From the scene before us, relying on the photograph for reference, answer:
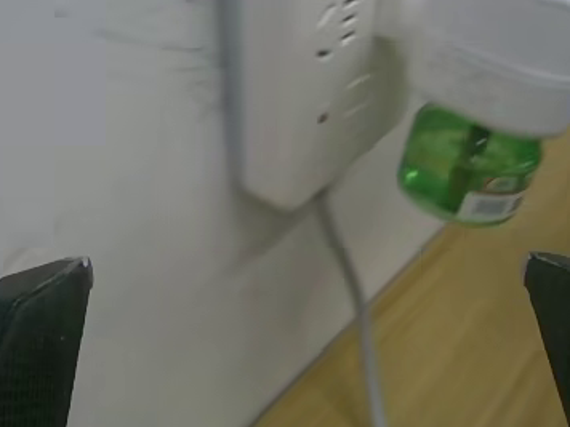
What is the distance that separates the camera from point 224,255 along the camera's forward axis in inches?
11.26

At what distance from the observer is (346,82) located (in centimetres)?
23.1

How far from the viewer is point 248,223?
0.950 ft

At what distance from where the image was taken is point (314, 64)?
216 mm

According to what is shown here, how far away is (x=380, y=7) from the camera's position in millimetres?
219

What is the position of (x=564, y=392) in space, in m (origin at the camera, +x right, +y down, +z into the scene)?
(0.041, 0.027, 0.094)

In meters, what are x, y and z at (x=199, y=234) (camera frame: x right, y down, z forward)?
(-0.036, 0.009, 0.260)

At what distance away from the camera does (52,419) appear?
0.263ft

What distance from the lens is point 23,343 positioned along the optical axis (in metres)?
0.072

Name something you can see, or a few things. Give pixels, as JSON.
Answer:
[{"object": "heater", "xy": [516, 21]}]

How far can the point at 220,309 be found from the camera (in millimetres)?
314
